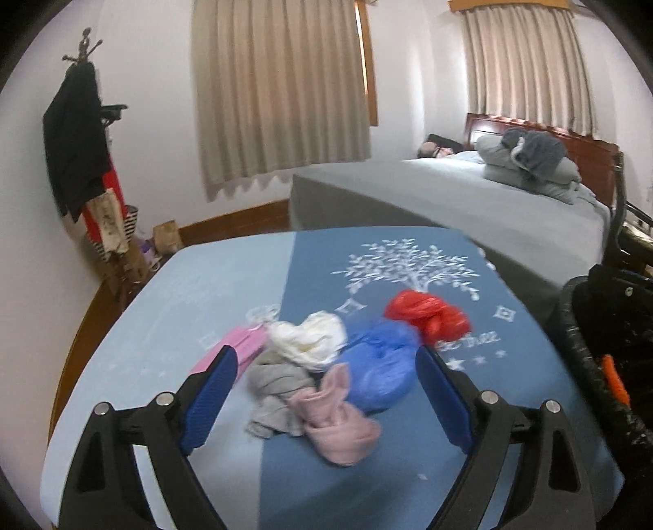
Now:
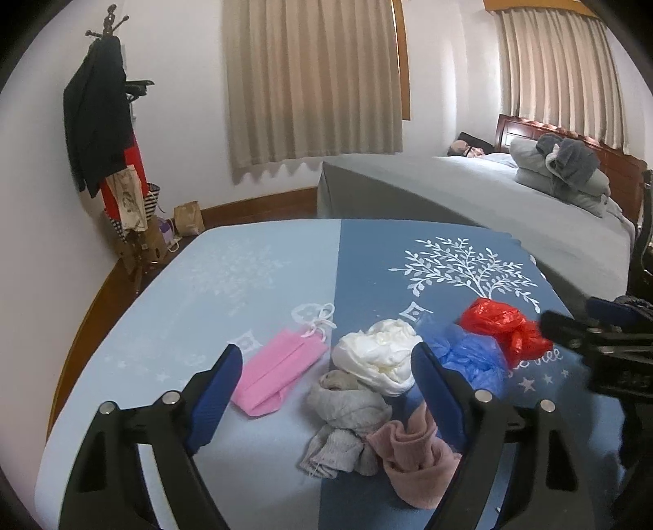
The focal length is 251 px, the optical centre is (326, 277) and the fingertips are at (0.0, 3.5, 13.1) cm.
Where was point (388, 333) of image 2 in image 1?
[311, 322]
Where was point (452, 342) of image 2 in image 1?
[371, 328]
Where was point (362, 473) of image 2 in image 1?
[292, 434]
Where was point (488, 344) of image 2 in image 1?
[402, 327]
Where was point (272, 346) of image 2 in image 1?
[226, 339]
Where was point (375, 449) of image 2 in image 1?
[296, 411]
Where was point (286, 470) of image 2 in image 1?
[237, 433]
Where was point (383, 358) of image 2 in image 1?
[300, 339]
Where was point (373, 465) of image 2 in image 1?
[299, 426]
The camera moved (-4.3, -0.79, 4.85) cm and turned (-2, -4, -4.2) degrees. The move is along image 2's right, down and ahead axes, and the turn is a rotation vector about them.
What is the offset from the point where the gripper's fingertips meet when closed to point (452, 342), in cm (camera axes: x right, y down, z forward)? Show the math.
Match in image 1: (371, 328)
Lens distortion: too large to triangulate
Depth ≈ 16.2 cm
Right of the camera ≈ 9.2 cm
Down from the camera ≈ 4.7 cm
Offset = (right, down, depth) - fingertips = (9.2, 4.7, 16.2) - (0.0, 3.5, 13.1) = (9.2, 1.2, 3.1) cm
Would closing now pinch that exact spot? no
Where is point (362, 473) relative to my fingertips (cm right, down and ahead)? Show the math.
Match in image 1: (292, 434)
Lens distortion: too large to triangulate
Depth ≈ 11.1 cm
Right of the camera ≈ 2.1 cm
Down from the camera ≈ 11.3 cm
Offset = (right, down, depth) - fingertips = (2.1, 11.3, 11.1) - (0.0, 3.5, 13.1) = (2.1, 7.8, -2.0) cm
Would closing now pinch that exact spot? no
